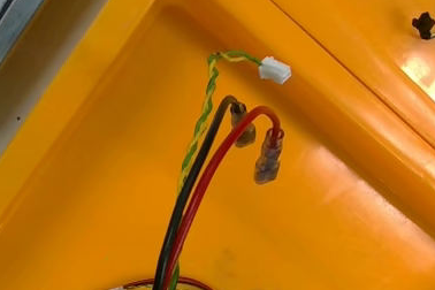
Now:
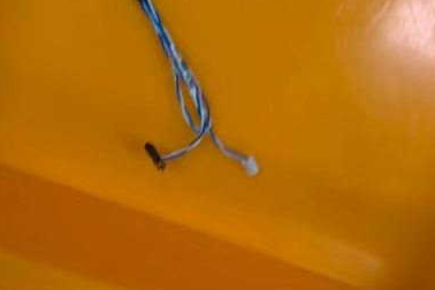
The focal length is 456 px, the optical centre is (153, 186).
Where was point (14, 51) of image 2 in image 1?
out of view
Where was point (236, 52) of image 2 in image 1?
out of view
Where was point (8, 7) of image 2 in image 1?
out of view
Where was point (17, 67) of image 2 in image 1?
out of view
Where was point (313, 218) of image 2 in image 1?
out of view
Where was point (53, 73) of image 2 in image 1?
out of view
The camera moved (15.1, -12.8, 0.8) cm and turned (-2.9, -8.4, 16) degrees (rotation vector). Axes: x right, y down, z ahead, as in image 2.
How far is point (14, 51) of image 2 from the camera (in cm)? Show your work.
Same point in image 1: out of view, so can't triangulate
Estimated depth ≈ 20.7 cm
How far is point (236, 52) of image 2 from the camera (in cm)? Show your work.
Same point in image 1: out of view, so can't triangulate
Estimated depth ≈ 20.5 cm
